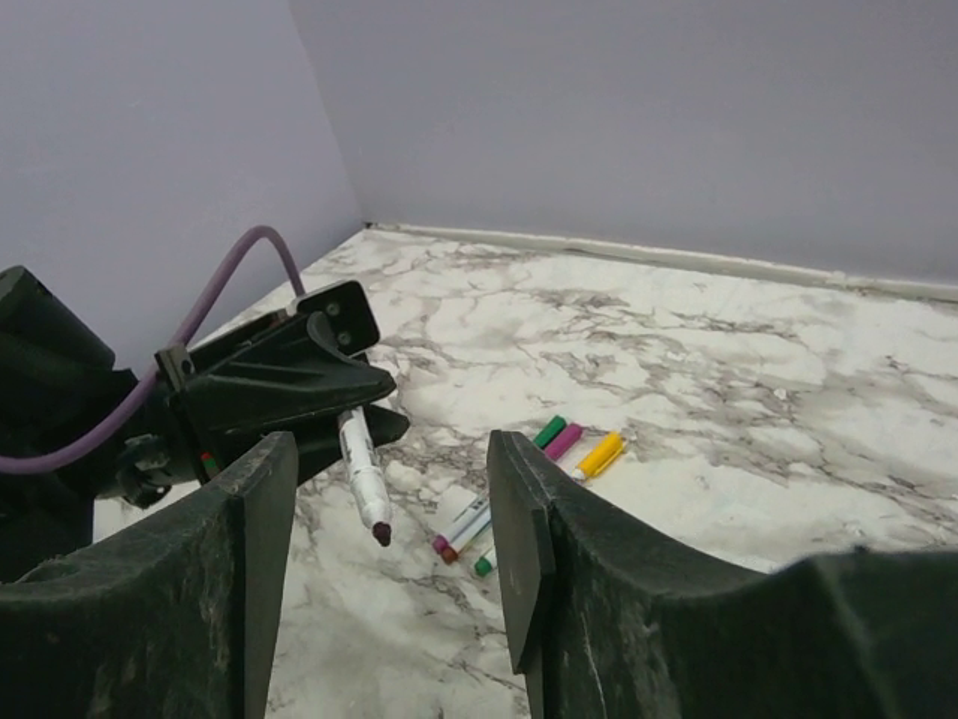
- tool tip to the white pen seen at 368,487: 0.06 metres
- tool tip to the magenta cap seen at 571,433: 0.34 metres
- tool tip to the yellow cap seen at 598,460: 0.33 metres
